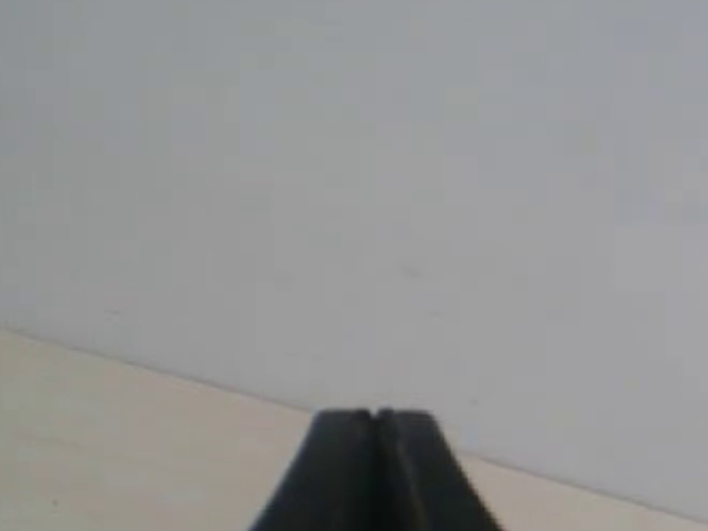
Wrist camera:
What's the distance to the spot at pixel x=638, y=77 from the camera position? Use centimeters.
Approximately 62.9 cm.

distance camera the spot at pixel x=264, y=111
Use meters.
About 0.625 m from the camera.

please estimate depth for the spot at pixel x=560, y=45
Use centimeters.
It's roughly 61.6 cm from the lens.

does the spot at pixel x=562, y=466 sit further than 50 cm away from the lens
Yes

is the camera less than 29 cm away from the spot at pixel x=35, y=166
No

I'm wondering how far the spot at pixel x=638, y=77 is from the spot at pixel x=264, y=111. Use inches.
I'd say 9.0 in.

